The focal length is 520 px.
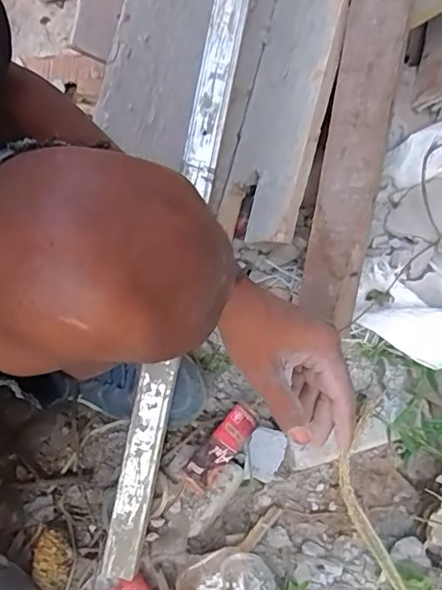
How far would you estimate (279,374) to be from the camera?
1.205ft

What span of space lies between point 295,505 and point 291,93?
46.4cm

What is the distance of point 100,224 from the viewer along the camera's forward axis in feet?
0.679

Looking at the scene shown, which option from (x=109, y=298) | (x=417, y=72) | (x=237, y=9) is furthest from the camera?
(x=417, y=72)

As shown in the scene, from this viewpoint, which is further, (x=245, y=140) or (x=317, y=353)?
(x=245, y=140)

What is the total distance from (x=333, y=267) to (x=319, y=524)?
0.961 ft

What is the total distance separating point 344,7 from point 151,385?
1.432 feet

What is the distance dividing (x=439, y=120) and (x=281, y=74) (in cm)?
19.6

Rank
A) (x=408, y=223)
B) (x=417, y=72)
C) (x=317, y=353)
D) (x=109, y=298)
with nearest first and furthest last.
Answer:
(x=109, y=298)
(x=317, y=353)
(x=408, y=223)
(x=417, y=72)

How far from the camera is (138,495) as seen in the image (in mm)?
516

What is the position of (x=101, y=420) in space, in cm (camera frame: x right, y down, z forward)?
(-14.4, 15.1, 61.0)

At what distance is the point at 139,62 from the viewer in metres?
0.623

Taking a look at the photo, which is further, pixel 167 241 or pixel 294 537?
pixel 294 537

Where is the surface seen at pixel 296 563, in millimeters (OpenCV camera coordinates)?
(84, 299, 562)

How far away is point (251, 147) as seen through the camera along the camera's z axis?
642 millimetres

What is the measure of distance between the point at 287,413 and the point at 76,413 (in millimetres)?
332

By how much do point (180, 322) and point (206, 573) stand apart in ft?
1.339

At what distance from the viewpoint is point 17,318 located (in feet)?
0.693

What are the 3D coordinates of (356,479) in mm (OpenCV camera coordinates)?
(159, 217, 607)

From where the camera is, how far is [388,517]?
59.1 centimetres

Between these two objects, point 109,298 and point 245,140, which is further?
point 245,140

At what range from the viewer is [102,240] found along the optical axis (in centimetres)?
20.4

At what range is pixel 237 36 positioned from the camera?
21.19 inches
